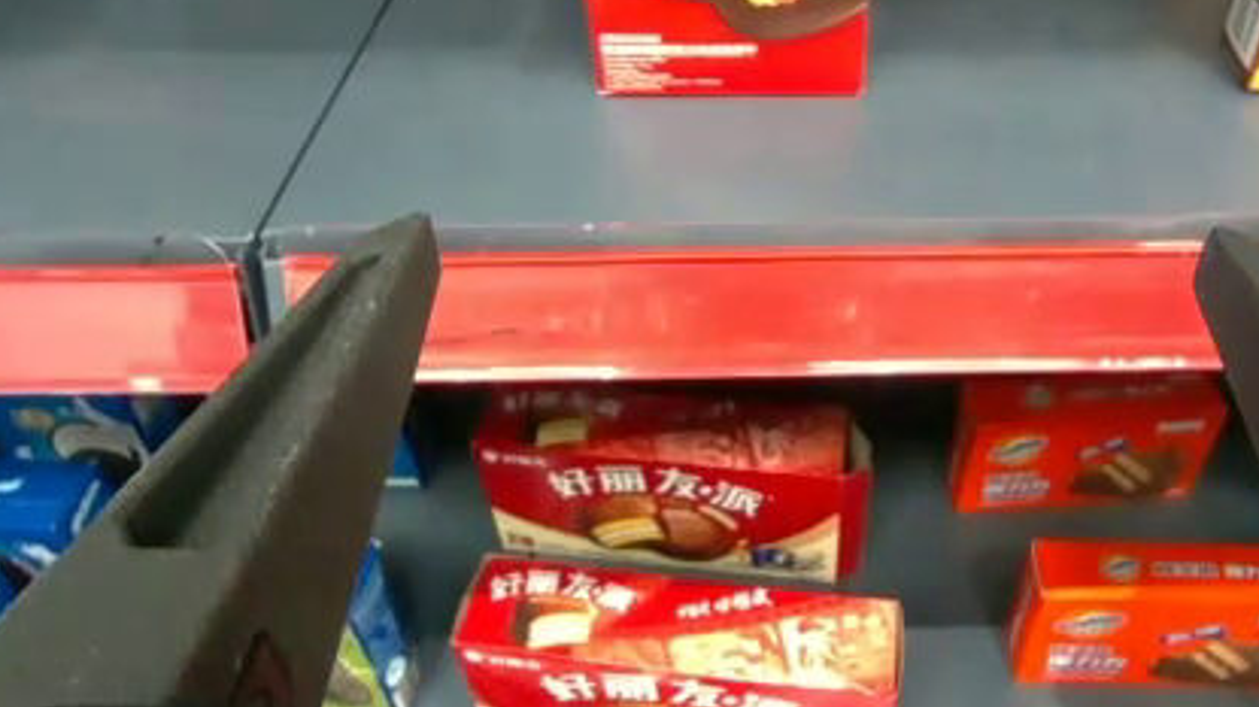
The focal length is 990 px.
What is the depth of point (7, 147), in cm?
36.7
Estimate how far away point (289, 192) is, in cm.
35.8
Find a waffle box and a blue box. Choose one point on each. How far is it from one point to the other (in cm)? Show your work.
Waffle box: pixel (641, 666), depth ~ 53.2 cm
Blue box: pixel (1, 511), depth ~ 58.0 cm
Difference in the image plane ~ 39.3 cm
Depth difference = 58.0 - 53.2 = 4.8 cm
Straight-line distance = sqrt(difference in the image plane**2 + depth difference**2) = sqrt(39.3**2 + 4.8**2) = 39.6 cm
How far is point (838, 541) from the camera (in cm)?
64.4
